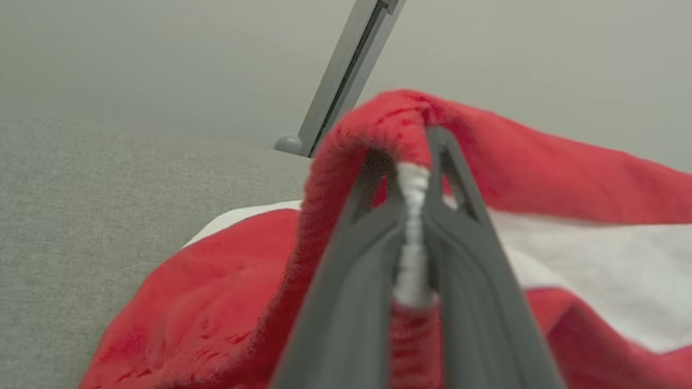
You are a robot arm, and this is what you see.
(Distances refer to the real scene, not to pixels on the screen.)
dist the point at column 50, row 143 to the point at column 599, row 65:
80.7 centimeters
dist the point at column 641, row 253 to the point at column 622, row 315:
2.0 centimeters
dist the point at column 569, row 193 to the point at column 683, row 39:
92.8 centimeters
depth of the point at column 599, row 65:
82.4 centimeters
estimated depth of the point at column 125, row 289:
28.5 centimeters
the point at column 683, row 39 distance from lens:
82.4 centimeters
